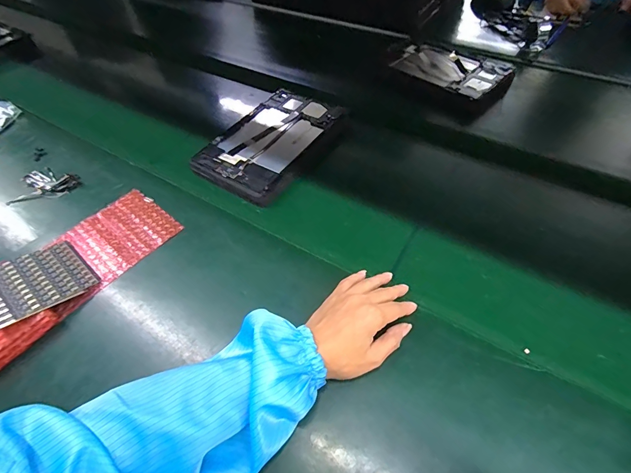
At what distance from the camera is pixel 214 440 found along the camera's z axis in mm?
281

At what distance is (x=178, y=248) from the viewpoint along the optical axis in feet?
1.48

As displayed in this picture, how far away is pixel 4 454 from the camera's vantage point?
0.23 m

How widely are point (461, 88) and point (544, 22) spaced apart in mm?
283

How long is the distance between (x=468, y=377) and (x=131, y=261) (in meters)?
0.42

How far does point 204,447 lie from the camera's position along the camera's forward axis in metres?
0.28

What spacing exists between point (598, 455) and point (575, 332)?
0.415 feet

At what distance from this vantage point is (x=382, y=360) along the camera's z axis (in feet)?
1.10

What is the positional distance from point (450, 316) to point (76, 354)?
425 millimetres

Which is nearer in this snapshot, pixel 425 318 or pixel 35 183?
pixel 425 318

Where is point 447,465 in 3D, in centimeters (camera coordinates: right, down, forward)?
(11.7, 20.4, 29.6)

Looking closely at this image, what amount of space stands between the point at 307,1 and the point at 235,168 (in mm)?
638

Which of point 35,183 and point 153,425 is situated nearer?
point 153,425

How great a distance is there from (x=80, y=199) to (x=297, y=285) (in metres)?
0.38

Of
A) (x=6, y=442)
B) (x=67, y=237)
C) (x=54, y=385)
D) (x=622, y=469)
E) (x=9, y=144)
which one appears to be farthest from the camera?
(x=9, y=144)

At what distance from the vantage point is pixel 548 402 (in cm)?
31.7

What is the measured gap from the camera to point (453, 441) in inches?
12.02

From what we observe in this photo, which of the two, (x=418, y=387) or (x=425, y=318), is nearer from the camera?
(x=418, y=387)

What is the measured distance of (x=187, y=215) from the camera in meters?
0.49

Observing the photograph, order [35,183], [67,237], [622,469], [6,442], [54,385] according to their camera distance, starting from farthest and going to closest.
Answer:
[35,183] > [67,237] > [54,385] > [622,469] > [6,442]

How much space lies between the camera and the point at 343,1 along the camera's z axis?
832 millimetres

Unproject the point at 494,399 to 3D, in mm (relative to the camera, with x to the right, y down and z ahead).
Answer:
(173, 159, 322)

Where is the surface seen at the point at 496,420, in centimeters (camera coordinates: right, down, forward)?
(17.0, 17.4, 31.2)
